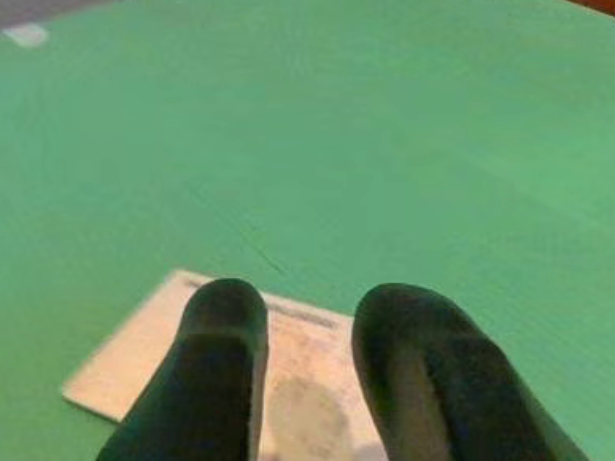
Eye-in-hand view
Depth-wise, pixel (43, 112) or pixel (334, 286): which comes first?
[A] pixel (43, 112) [B] pixel (334, 286)
[B] pixel (334, 286)
Is the camera more than 100 millimeters away from pixel (58, 226)?
[A] Yes [B] No
[A] Yes
is the camera less than 97 millimeters away from pixel (312, 250)
[A] Yes [B] No
[B] No
Give me the range from the camera to pixel (385, 3).
[A] 369 millimeters [B] 84 millimeters [C] 176 millimeters [D] 40 millimeters
[A] 369 millimeters
I'm wondering how far pixel (385, 3) is from pixel (58, 226).
[A] 135 millimeters [B] 230 millimeters
[B] 230 millimeters
Please report the distance between the lens and pixel (3, 375).
[A] 335 millimeters [B] 630 millimeters [C] 1187 millimeters [D] 178 millimeters
[D] 178 millimeters
Is pixel (61, 302) more distant from the camera than 93 millimeters?
[A] No [B] Yes
[B] Yes
